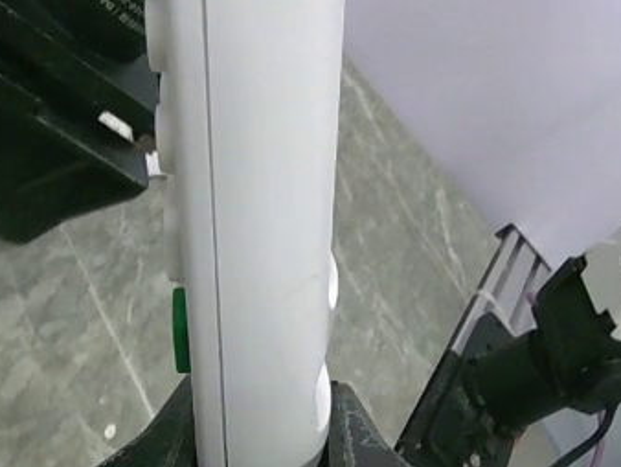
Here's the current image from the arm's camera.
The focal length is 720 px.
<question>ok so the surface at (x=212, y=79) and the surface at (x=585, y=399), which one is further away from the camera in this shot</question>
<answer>the surface at (x=585, y=399)</answer>
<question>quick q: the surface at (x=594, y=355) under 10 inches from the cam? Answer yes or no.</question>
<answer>no</answer>
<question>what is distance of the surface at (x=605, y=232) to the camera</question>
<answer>approx. 30 inches</answer>
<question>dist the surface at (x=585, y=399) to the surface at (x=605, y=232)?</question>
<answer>approx. 14 inches</answer>
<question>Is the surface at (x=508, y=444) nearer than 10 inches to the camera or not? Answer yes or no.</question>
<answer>no</answer>
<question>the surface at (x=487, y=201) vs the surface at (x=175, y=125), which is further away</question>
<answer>the surface at (x=487, y=201)</answer>
